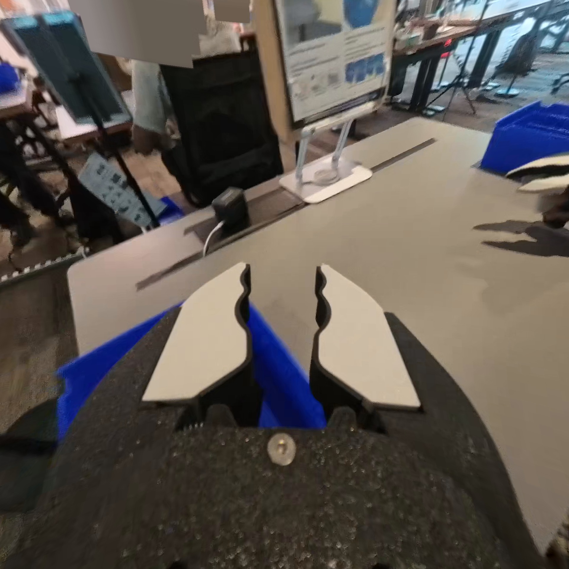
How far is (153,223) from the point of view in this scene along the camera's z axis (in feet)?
4.440

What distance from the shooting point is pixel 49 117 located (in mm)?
3267

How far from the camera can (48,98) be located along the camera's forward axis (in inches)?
106.69

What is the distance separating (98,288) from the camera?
47.6 cm

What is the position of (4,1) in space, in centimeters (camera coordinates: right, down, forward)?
(-305.2, -308.4, 260.0)

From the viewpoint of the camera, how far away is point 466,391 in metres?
0.305

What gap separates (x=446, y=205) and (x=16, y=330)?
6.980 ft

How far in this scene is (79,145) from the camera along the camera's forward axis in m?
3.111

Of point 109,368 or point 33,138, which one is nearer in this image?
point 109,368

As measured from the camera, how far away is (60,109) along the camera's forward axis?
4.717 feet

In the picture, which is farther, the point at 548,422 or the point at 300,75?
the point at 300,75

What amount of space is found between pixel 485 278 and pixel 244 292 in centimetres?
47.9

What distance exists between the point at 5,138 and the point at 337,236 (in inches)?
64.11

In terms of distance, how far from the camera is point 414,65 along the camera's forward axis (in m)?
4.285

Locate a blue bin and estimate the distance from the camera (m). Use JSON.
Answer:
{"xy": [277, 354], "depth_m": 0.274}

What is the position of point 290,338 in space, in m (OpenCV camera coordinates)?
(0.010, 0.085, 0.371)

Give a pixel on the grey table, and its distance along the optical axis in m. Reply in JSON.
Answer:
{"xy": [400, 261], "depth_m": 0.453}

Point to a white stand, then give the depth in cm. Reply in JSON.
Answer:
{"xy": [326, 181], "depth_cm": 64.9}

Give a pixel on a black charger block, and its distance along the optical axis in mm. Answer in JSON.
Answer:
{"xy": [231, 206], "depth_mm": 535}

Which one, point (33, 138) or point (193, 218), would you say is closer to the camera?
point (193, 218)

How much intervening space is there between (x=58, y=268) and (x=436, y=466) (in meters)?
2.304
